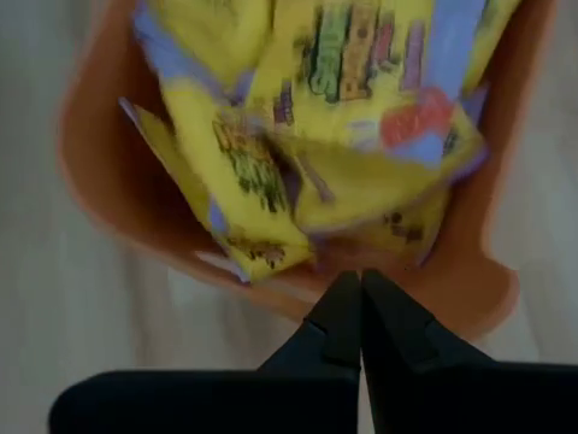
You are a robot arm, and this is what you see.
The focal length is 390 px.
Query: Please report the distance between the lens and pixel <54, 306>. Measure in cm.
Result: ~19.6 centimeters
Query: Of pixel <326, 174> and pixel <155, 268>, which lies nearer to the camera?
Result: pixel <326, 174>
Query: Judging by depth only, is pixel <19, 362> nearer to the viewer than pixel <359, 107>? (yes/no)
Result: no
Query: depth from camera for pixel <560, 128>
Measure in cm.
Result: ~18.8 centimeters
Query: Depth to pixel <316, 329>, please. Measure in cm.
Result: ~7.0 centimeters
